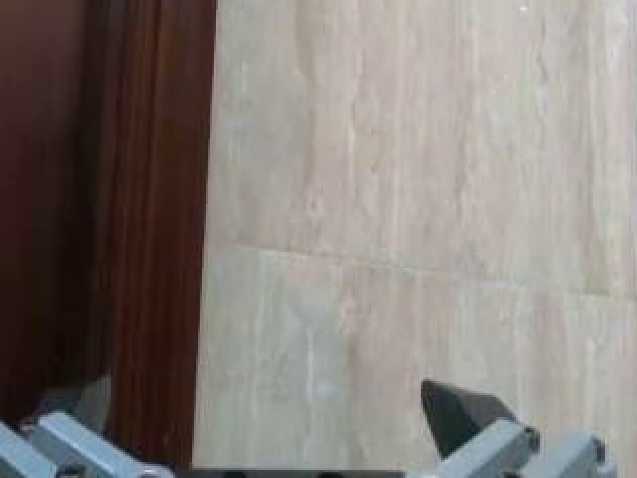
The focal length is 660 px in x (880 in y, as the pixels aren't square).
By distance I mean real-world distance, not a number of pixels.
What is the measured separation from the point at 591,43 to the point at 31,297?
548 millimetres

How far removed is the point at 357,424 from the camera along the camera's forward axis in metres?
0.52

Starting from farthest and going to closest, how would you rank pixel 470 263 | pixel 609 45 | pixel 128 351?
pixel 609 45, pixel 470 263, pixel 128 351

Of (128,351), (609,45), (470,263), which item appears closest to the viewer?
(128,351)

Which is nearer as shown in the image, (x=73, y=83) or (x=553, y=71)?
(x=73, y=83)

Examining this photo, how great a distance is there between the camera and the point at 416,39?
569 mm

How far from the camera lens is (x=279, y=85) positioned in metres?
0.50

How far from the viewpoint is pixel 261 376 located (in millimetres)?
482

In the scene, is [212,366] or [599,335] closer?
[212,366]

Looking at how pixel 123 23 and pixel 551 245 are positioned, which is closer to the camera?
pixel 123 23

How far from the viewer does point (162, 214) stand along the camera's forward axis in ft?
1.44

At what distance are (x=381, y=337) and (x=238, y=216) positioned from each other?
0.14 meters

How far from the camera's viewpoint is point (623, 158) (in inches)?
27.00

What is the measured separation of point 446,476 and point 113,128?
0.36m

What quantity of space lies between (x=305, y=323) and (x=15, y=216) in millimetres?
230

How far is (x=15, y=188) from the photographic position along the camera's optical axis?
0.49m

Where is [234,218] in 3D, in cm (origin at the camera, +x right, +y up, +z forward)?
(-6.0, 1.1, 47.8)

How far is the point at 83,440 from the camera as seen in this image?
145mm

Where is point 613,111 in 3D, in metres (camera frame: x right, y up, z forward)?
(0.288, 0.094, 0.684)

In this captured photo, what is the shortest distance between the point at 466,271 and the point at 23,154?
0.37 meters

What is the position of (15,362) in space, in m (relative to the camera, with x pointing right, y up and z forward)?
(-0.228, -0.071, 0.484)

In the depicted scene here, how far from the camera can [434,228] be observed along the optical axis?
0.57 metres
